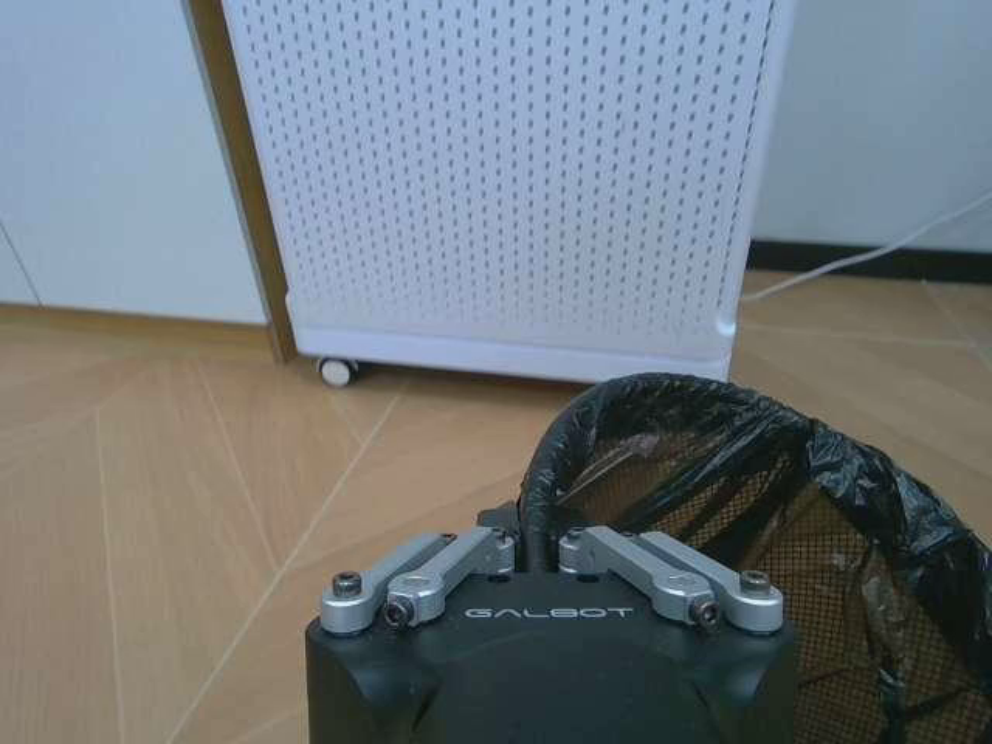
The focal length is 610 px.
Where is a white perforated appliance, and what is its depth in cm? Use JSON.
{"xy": [512, 185], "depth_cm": 64.5}
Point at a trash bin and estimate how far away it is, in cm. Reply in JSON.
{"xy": [707, 464], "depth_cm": 28.0}
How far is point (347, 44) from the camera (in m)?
0.608
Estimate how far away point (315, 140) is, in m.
0.670
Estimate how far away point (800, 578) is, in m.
0.274
